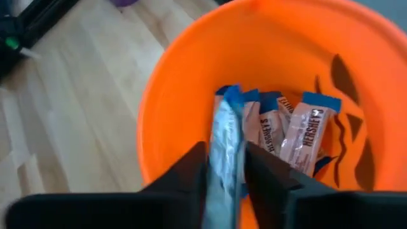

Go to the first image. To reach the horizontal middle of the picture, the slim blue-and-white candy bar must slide left.
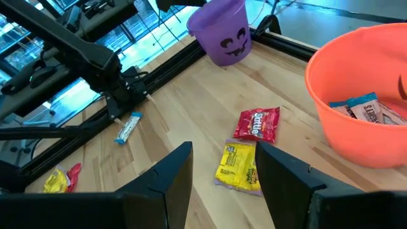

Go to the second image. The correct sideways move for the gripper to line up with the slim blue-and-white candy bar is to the left.
